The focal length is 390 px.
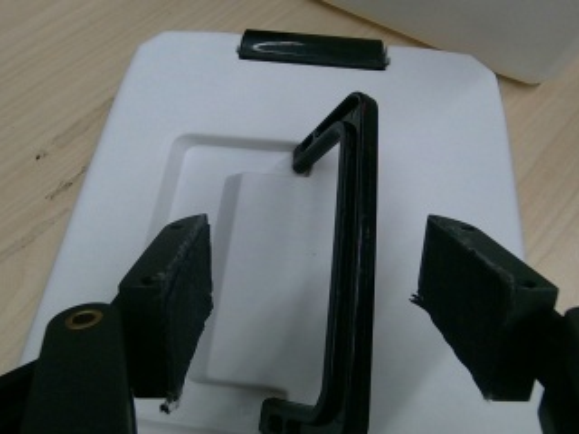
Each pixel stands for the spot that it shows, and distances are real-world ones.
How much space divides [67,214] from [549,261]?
22.1 centimetres

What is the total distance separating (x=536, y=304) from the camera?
0.07 meters

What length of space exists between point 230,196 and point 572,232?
0.15 metres

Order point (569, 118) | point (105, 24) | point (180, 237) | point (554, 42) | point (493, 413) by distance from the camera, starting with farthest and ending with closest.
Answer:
point (105, 24), point (569, 118), point (554, 42), point (493, 413), point (180, 237)

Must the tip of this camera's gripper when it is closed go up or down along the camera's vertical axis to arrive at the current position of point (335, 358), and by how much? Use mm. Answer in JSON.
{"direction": "down", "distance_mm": 27}

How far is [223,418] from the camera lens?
5.02 inches

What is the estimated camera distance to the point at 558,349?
0.07 m

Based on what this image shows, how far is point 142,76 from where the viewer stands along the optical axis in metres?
0.18

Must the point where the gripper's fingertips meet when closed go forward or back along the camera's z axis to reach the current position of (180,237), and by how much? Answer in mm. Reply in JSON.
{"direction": "back", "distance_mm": 28}

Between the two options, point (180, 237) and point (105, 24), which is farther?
point (105, 24)

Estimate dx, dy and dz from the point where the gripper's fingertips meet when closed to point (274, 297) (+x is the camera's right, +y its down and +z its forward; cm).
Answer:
(-1.3, 2.2, 2.8)

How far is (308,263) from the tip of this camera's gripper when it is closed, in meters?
0.04

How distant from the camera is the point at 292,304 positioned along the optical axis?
0.14 m

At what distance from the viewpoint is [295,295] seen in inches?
5.60

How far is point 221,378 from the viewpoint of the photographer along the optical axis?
5.19 inches

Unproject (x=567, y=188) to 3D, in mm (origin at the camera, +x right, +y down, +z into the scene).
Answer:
(132, -13, 188)

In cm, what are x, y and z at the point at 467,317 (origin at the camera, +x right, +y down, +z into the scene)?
(3.7, 2.1, 8.2)

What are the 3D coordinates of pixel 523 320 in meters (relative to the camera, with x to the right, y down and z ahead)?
(0.042, 0.019, 0.071)

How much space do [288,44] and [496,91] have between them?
0.10 metres

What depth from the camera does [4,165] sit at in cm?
19.5

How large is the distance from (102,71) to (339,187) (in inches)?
6.84

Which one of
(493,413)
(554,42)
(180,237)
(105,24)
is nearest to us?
(180,237)

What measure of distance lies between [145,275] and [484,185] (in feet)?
0.46

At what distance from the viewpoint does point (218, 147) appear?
0.561 feet

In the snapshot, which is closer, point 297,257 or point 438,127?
point 297,257

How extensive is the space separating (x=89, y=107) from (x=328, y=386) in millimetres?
191

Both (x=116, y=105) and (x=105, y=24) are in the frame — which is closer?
(x=116, y=105)
